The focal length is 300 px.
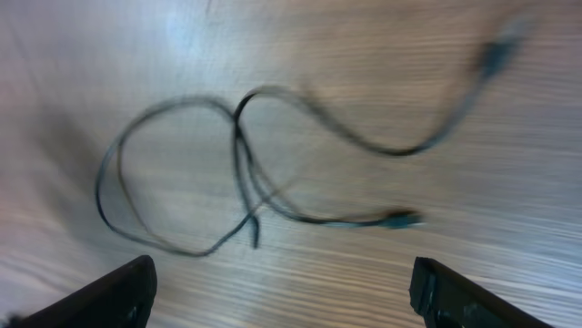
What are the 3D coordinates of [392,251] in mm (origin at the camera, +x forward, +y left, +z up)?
(220, -78, -66)

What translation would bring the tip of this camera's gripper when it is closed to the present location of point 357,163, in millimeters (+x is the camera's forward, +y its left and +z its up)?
(112, -49, 35)

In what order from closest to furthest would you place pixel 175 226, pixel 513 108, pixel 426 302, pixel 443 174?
1. pixel 426 302
2. pixel 513 108
3. pixel 443 174
4. pixel 175 226

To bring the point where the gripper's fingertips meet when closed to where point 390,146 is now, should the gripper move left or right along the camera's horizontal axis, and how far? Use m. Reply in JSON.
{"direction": "right", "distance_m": 0.068}

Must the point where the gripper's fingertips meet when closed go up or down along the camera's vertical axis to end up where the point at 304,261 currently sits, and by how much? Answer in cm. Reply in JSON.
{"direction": "down", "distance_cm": 4.9}

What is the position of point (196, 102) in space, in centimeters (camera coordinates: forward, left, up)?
(23.5, 7.3, 4.8)

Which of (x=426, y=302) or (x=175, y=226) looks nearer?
(x=426, y=302)

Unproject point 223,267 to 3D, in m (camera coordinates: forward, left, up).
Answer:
(0.287, 0.063, -0.101)

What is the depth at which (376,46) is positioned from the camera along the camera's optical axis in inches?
7.04

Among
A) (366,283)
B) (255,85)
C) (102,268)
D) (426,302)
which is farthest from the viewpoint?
(102,268)

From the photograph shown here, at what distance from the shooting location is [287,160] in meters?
0.225

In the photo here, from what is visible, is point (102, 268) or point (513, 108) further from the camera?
point (102, 268)

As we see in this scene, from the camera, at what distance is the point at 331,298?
0.254 meters

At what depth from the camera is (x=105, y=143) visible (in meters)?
0.286

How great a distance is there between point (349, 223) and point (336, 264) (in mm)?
41

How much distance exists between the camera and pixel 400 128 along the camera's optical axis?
19.0 cm

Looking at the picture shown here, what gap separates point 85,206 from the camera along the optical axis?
1.083ft

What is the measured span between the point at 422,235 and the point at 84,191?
0.340 metres

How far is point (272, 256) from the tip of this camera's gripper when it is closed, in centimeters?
17.4

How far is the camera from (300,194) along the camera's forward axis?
0.231m

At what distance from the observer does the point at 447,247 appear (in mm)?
205

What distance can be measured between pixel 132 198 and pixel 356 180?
0.743 ft

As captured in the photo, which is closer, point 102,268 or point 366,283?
point 366,283

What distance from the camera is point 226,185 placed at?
252 millimetres

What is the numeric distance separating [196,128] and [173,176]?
2.23 inches

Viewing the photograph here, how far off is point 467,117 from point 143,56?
0.791 ft

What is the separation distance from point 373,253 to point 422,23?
0.528 feet
